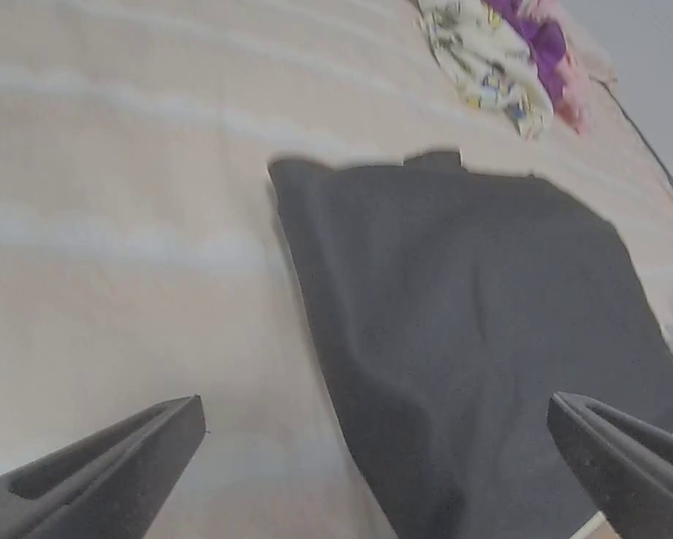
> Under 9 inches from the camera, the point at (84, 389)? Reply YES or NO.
YES
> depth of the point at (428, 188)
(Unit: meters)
Approximately 0.180 meters
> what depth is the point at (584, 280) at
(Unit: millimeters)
Approximately 211 millimeters
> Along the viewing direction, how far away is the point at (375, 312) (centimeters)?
Approximately 12.9 centimeters
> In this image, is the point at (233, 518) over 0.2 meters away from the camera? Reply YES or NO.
NO
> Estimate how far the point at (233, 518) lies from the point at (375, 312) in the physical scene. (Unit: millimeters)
Approximately 81 millimeters
